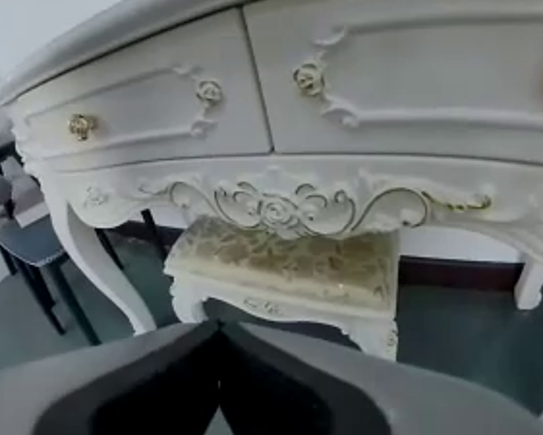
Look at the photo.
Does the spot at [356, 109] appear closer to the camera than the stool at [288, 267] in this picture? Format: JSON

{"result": true}

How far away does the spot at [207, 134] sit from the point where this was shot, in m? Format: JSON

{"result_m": 0.249}

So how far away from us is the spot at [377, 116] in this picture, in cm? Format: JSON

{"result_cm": 18.9}

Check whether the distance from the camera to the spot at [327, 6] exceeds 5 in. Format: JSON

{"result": true}

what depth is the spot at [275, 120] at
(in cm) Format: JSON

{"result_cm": 22.2}

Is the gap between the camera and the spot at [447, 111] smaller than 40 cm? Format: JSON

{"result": true}

